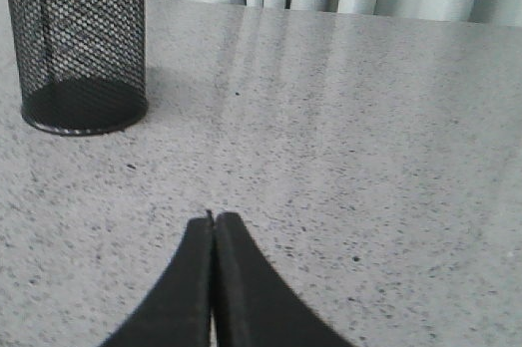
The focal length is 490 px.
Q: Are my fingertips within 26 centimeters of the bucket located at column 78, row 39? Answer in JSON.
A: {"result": true}
